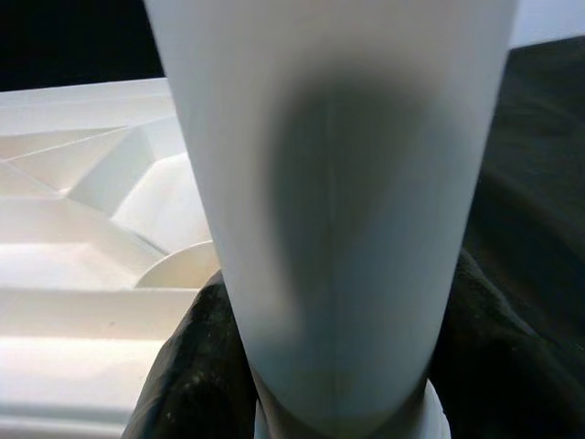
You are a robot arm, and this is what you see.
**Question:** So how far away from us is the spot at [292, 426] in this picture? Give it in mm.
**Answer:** 65 millimetres

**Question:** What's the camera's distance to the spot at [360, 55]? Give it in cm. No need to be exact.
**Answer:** 4 centimetres

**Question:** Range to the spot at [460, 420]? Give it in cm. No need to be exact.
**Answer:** 6 centimetres

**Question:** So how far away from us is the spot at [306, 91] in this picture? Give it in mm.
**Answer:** 45 millimetres

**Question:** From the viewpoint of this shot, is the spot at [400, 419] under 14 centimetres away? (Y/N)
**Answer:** Y

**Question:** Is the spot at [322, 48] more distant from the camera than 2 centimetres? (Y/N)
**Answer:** Y

